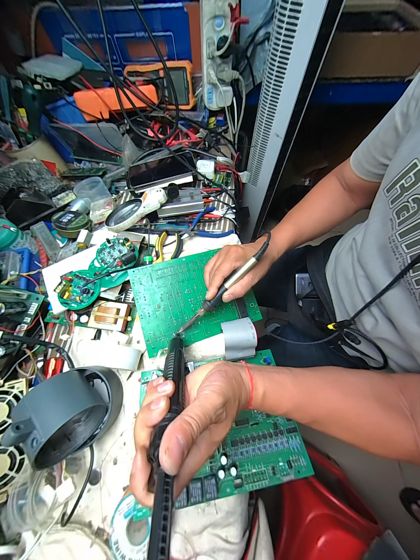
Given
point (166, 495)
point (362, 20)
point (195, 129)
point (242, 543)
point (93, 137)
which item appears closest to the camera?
point (166, 495)

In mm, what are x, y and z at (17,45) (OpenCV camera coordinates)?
(-435, -530, 408)

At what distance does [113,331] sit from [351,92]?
0.97 meters

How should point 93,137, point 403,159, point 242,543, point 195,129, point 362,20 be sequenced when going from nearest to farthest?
point 403,159 → point 242,543 → point 93,137 → point 195,129 → point 362,20

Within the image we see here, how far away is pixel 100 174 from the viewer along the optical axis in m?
0.46

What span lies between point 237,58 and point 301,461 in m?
0.94

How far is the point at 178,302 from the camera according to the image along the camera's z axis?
0.33m

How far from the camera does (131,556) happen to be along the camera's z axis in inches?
8.29

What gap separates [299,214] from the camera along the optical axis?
1.123 feet

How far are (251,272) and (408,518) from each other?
4.051 ft

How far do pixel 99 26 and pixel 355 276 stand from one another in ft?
2.38

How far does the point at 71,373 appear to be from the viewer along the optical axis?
26.8 cm

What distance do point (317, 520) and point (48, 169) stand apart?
1.02m

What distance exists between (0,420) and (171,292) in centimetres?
28.8

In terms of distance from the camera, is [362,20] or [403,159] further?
[362,20]

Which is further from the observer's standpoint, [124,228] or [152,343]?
[124,228]

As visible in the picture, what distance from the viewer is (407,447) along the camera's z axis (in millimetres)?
191

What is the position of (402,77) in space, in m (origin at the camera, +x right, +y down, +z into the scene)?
(0.578, -0.610, 0.543)

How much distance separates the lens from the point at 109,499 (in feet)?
0.83

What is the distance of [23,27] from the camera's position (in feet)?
1.35

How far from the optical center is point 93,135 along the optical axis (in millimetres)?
426

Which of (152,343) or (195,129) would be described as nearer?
(152,343)

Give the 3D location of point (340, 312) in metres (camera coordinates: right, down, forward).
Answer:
(0.231, 0.057, 0.319)
